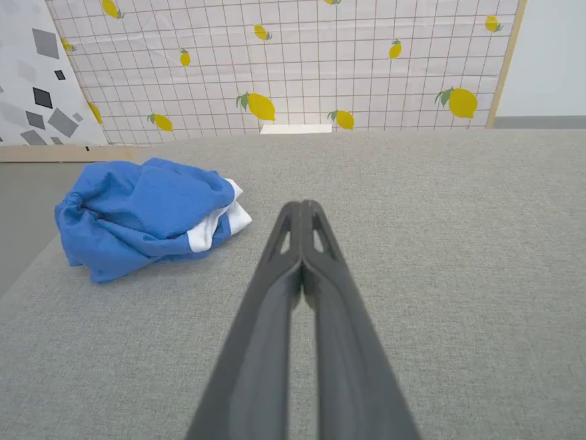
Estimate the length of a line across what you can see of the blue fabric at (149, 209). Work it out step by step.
Real size ≈ 13.7 cm
Edge pixels: (60, 232), (232, 189)
Size in pixels = √((232 - 60)² + (232 - 189)²) = 177 px
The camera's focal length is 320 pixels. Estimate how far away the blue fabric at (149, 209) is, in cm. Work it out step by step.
Distance = focal length · real size / size in pixels = 320 · 13.7 / 177 = 24.8 cm
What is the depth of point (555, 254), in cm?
26.3
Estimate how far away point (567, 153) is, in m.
0.389
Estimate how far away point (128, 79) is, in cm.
97.4
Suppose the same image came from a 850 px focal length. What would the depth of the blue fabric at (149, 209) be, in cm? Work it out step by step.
Distance = focal length · real size / size in pixels = 850 · 13.7 / 177 = 65.8 cm
